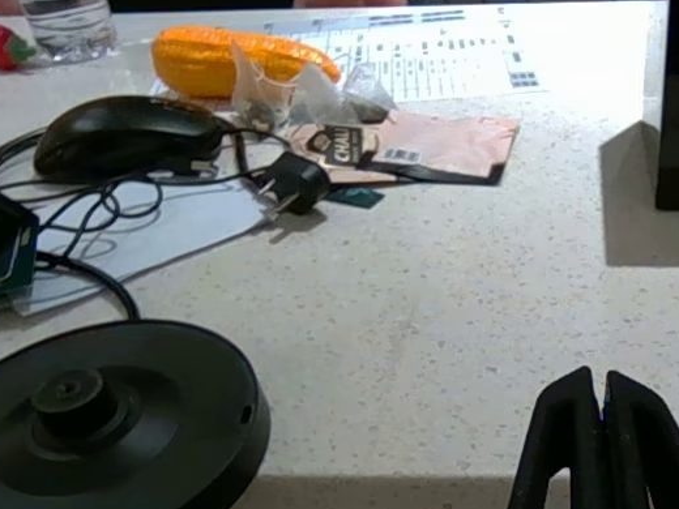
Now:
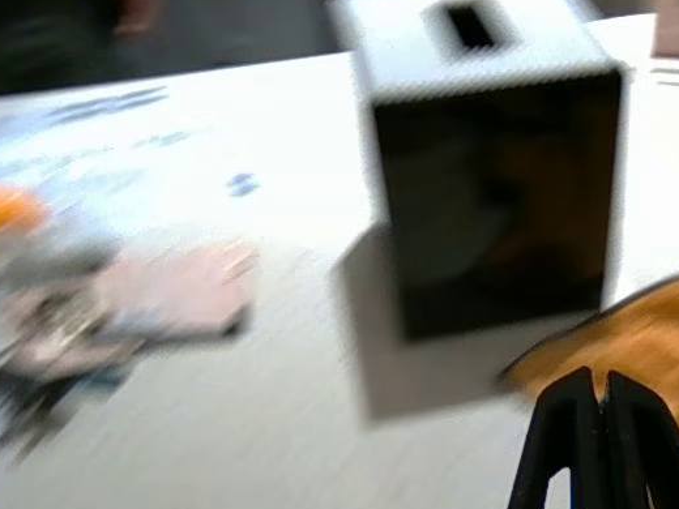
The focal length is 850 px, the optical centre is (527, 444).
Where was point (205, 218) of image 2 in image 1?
[481, 100]
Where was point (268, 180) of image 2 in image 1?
[547, 80]
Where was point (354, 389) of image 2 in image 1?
[597, 238]
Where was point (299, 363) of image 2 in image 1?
[548, 211]
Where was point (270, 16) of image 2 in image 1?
hidden
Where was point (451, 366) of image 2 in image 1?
out of view
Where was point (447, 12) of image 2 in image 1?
out of view
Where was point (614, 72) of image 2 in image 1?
out of view
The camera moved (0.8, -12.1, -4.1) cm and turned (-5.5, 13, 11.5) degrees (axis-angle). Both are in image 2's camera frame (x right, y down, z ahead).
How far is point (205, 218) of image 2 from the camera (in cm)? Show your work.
Match in image 1: (481, 100)
Lens distortion: small
Corrected for the turn = (481, 100) rotated by (5.5, -13, -11.5) degrees = (191, 19)
Shift in y = 19 − 218 = -199 px
Pixels from centre = 19 − 444 = -425 px
Depth = (focal length × move down − pixels from centre × move ahead) / shift = (850 × (-12.1) − (-425) × (-4.1)) / (-199) = (-10285 − 1742.5) / (-199) = -12027.5 / (-199) = 60.4 cm
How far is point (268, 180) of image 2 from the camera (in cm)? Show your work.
Match in image 1: (547, 80)
Lens distortion: small
Corrected for the turn = (547, 80) rotated by (5.5, -13, -11.5) degrees = (260, -10)
Shift in y = -10 − 180 = -190 px
Pixels from centre = -10 − 444 = -454 px
Depth = (focal length × move down − pixels from centre × move ahead) / shift = (850 × (-12.1) − (-454) × (-4.1)) / (-190) = (-10285 − 1861.4) / (-190) = -12146.4 / (-190) = 63.9 cm
